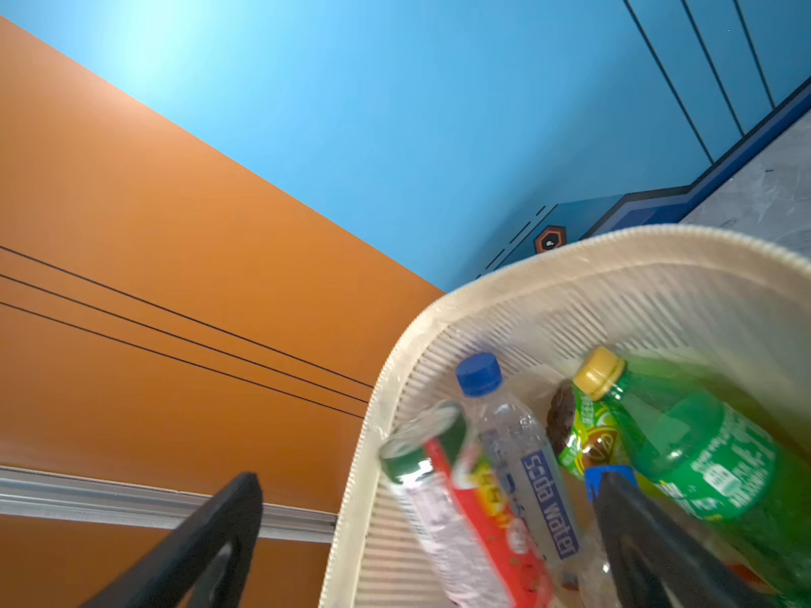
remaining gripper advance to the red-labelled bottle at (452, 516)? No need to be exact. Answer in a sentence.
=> Moving straight along its axis, the tool tip reaches the level of the red-labelled bottle at (452, 516) after 2 in.
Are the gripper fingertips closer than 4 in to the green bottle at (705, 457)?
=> no
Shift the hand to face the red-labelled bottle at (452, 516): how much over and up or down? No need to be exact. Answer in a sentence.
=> The in-plane displacement between the gripper axis and the red-labelled bottle at (452, 516) amounts to 1 in to the right and 4 in down.
